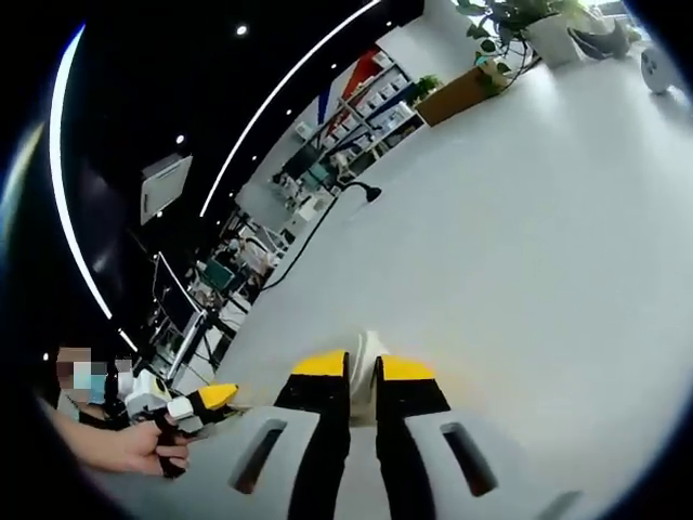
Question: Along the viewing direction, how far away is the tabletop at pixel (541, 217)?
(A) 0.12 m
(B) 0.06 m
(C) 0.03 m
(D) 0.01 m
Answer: (A) 0.12 m

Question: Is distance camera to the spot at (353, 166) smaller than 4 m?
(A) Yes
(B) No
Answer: (B) No

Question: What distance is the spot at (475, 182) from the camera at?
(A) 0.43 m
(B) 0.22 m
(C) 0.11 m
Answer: (B) 0.22 m

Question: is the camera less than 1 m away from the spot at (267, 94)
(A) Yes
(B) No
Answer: (B) No

